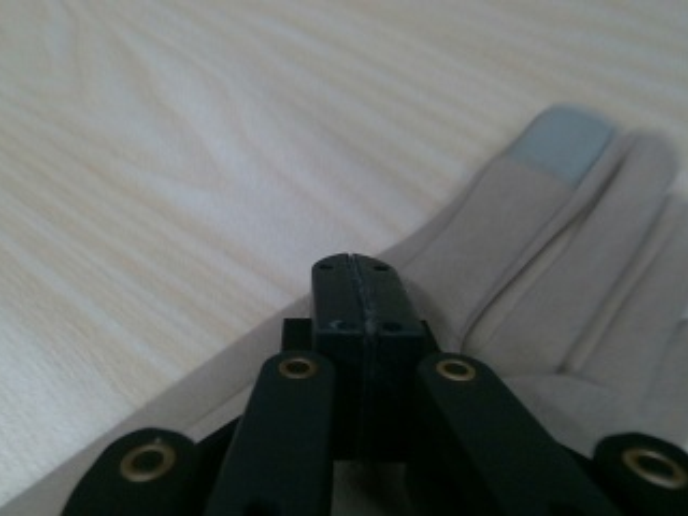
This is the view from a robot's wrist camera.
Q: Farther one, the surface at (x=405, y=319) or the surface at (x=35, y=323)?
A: I'd go with the surface at (x=35, y=323).
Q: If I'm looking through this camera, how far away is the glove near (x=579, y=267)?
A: Depth: 4.4 inches.
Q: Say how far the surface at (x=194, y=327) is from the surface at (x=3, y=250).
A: I get 2.4 inches.
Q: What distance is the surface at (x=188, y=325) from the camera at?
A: It's 4.7 inches away.
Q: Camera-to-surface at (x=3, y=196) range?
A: About 5.1 inches from the camera.
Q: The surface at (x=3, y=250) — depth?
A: 4.8 inches or so.
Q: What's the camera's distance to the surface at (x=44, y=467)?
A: About 4.1 inches from the camera.
